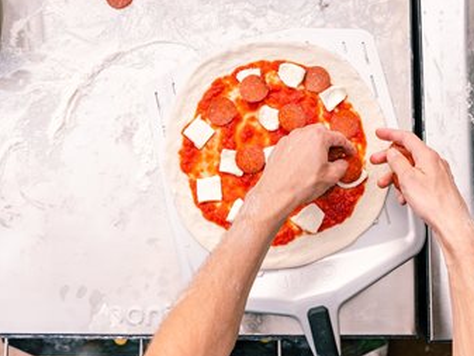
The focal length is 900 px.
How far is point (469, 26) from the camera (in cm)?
115.7
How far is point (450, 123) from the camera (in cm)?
114.5
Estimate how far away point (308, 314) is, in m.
1.118
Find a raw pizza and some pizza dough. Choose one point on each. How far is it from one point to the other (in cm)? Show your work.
Raw pizza: at (253, 128), depth ≈ 118.2 cm
Pizza dough: at (359, 102), depth ≈ 118.8 cm
Difference in the image plane ≈ 14.3 cm
Depth difference = 118.8 - 118.2 = 0.6 cm
Total distance = sqrt(difference in the image plane^2 + depth difference^2) = sqrt(14.3^2 + 0.6^2) = 14.3 cm
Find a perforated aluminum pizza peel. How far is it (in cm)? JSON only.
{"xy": [341, 263], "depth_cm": 115.3}
